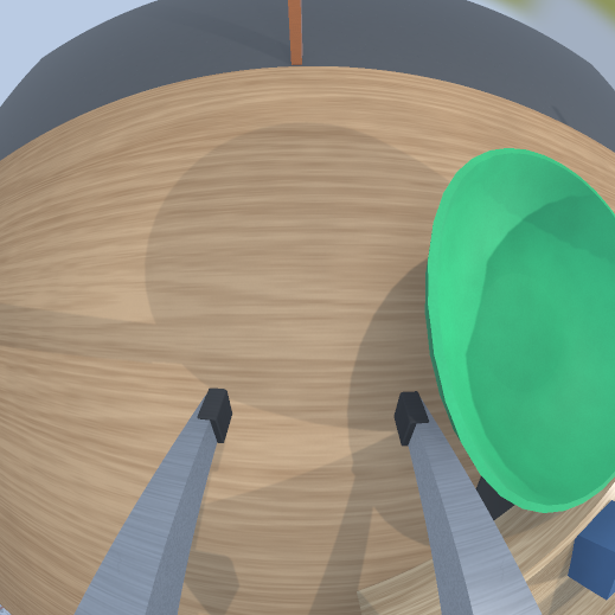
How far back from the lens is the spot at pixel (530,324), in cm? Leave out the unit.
11.5
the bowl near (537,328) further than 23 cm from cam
no
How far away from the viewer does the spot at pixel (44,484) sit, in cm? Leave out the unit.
10.1
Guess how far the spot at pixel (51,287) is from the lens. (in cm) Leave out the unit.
13.0
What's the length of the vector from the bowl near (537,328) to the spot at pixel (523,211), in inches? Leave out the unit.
2.4
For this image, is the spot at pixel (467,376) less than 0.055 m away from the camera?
no
